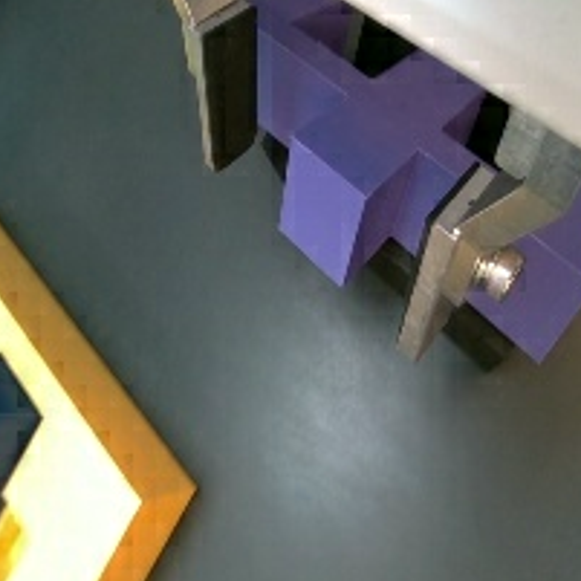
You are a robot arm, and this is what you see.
Input: Is pixel 258,553 at a shallower depth than pixel 125,50?
Output: Yes.
Input: Between pixel 469,143 and pixel 215,44, which is nearer the lens?
Output: Pixel 215,44.
Input: Can you tell how far pixel 414,226 is from the camera?
Output: 0.172 m.
Input: Camera-to-pixel 273,426 range?
Output: 0.232 m.
Input: How far back from the lens is pixel 307,455?
Output: 0.225 m.
